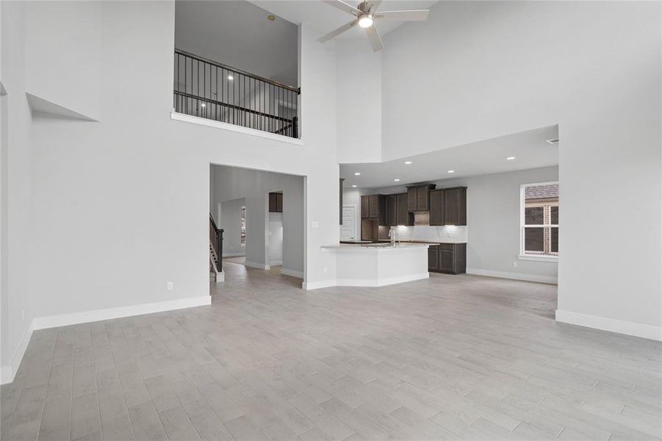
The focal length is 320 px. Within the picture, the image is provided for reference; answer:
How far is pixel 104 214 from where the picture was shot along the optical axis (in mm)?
4184

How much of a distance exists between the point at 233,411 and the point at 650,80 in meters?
5.19

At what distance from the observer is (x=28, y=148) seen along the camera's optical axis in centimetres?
351

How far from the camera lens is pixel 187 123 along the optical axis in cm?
488

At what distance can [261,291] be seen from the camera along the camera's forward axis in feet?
20.0

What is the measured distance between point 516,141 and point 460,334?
129 inches

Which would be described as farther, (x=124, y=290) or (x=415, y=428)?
(x=124, y=290)

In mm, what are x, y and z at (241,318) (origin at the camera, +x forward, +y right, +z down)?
(4297, -1193, 1306)

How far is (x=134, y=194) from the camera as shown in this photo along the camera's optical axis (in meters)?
4.39

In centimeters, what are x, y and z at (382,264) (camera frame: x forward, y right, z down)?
(670, 107, 92)

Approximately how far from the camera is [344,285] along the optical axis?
6.64 m

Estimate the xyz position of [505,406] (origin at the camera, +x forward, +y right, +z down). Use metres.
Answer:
(2.18, 1.18, 1.25)

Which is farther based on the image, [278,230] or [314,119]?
[278,230]

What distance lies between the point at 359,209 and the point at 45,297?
8706 millimetres

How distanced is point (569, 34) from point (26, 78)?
6170 millimetres

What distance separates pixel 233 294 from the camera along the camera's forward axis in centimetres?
582

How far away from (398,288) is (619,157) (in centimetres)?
392

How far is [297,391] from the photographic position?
237cm

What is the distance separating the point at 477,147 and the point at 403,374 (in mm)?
4196

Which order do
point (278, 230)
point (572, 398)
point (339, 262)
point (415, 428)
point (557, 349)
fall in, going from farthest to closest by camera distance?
point (278, 230) → point (339, 262) → point (557, 349) → point (572, 398) → point (415, 428)

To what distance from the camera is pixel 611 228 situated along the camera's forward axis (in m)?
3.80

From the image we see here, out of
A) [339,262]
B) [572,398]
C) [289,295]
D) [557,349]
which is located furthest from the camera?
[339,262]
